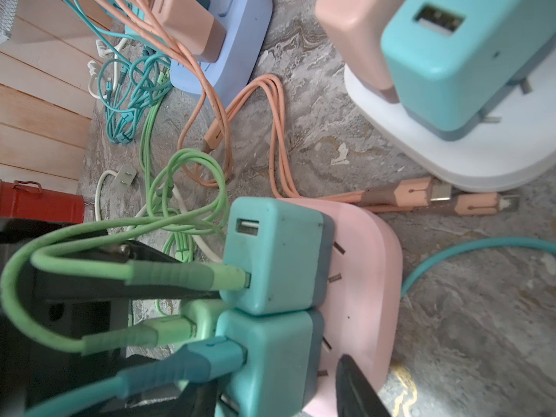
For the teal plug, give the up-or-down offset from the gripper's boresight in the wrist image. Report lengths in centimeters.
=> down: 0.4
